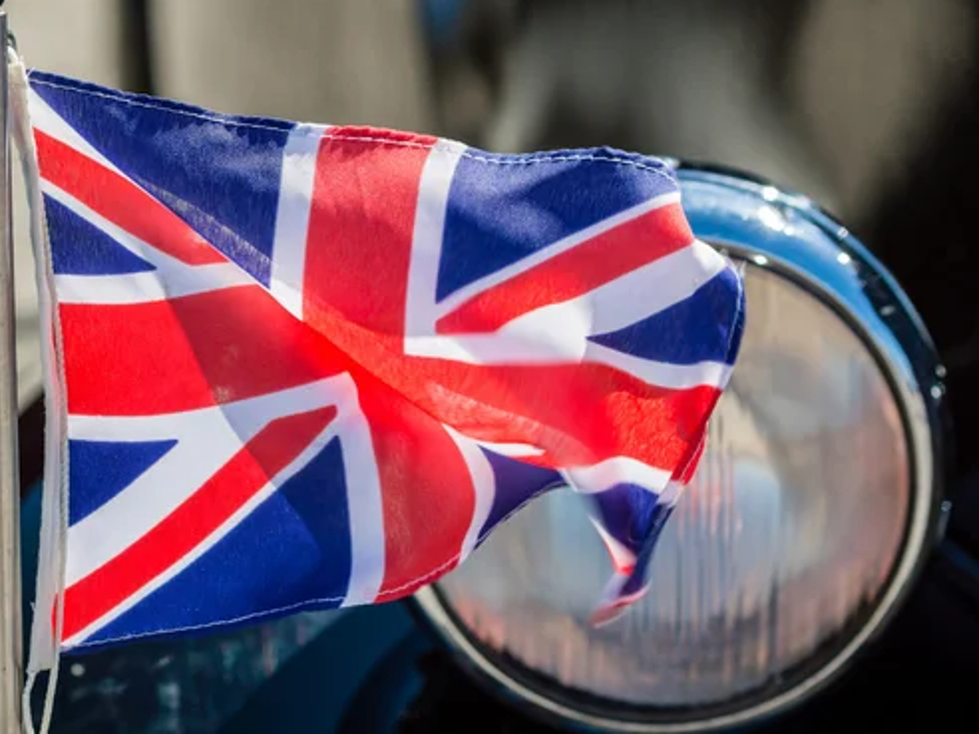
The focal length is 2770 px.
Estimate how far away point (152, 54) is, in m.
1.139
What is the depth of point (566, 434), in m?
0.999
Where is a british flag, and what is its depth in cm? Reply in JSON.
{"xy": [343, 359], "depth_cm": 99.7}
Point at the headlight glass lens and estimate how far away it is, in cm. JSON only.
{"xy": [723, 540], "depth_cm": 104.6}
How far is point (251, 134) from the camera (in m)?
0.977
